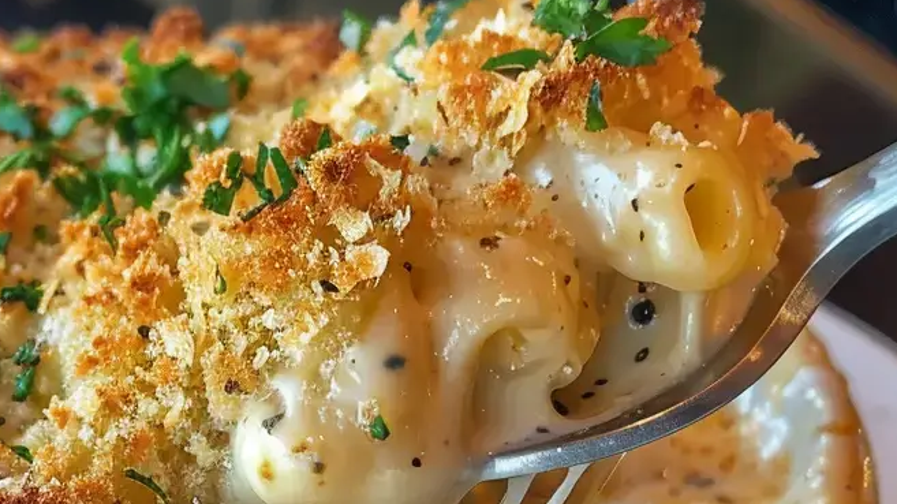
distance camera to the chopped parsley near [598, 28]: 20.5 centimeters
